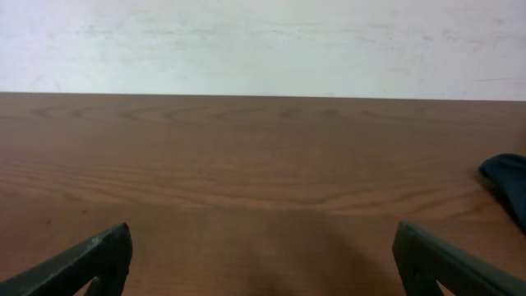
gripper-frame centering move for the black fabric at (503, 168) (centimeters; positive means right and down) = 29.4, 8.7
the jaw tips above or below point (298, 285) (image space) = above
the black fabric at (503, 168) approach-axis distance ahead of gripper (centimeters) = 21.2
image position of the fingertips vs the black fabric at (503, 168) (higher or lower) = lower
